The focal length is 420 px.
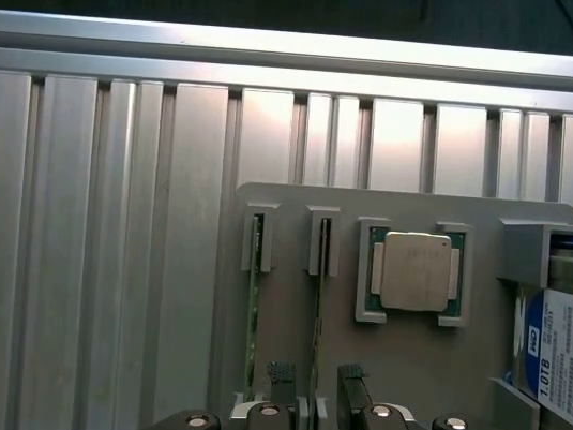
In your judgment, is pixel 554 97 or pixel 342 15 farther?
pixel 342 15

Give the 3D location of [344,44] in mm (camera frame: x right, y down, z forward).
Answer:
(36, -104, 258)

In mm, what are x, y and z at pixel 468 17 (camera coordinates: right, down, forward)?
(499, -540, 1140)

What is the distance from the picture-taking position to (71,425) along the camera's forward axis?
24.9 centimetres

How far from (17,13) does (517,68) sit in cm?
30.7

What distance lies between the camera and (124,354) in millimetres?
251

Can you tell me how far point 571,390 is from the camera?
19.0 cm

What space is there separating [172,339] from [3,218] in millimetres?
124

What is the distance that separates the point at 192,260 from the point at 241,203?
45 millimetres

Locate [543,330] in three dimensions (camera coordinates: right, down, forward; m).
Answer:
(0.133, 0.060, 0.213)

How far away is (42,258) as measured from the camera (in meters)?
0.25

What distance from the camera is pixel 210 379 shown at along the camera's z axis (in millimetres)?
250

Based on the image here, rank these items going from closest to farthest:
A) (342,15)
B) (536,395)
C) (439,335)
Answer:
1. (536,395)
2. (439,335)
3. (342,15)

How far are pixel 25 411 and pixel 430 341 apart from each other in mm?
243

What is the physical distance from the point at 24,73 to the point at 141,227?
0.12 m

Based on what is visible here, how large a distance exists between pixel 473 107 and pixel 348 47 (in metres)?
0.09

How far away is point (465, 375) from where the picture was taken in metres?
0.25

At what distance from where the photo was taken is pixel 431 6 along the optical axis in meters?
1.14

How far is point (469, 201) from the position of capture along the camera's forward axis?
25.0 cm

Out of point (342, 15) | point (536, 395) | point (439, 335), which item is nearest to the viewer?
point (536, 395)

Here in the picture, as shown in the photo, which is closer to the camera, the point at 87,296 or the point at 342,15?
the point at 87,296

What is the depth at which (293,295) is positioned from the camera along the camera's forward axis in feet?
0.81

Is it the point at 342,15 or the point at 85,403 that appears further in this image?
the point at 342,15
